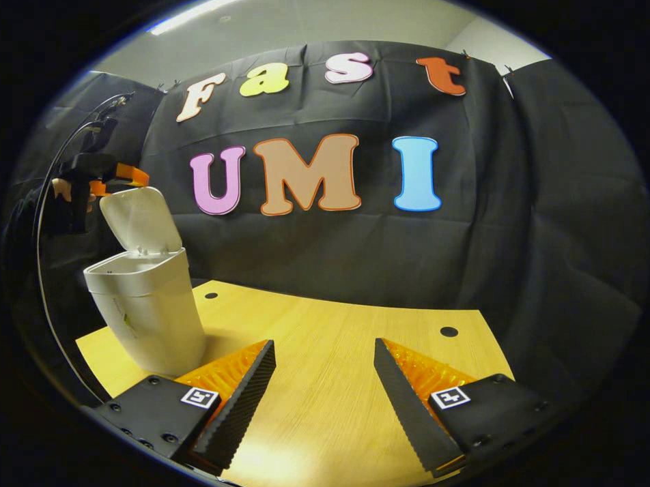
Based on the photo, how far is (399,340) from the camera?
0.50m

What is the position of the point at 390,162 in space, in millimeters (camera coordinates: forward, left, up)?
(664, -211, 300)

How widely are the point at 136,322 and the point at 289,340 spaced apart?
1.209ft

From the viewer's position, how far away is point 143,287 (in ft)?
0.87

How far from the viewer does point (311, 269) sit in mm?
799

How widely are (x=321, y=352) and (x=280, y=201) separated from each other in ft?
1.87

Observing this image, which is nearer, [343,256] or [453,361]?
[453,361]

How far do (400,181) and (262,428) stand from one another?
792 mm

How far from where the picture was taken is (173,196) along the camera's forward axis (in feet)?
2.75

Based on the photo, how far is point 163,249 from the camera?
417mm

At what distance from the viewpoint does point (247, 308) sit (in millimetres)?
681

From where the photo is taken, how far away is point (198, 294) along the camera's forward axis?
0.77 meters

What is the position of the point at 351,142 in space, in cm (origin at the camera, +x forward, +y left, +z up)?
(67.5, -8.9, 38.0)

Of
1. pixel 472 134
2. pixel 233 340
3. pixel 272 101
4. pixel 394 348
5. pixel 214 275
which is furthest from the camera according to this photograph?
pixel 214 275

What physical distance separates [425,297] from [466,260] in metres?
0.21

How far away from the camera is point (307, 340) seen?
1.672 ft

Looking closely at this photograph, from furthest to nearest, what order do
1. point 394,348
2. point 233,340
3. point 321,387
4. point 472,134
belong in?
point 472,134, point 233,340, point 321,387, point 394,348

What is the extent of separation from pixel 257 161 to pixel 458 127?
29.09 inches

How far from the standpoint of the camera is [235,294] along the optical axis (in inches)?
31.10

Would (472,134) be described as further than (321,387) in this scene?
Yes

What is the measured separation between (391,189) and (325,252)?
12.92 inches

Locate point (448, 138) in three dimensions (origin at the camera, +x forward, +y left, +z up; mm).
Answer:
(606, -416, 416)
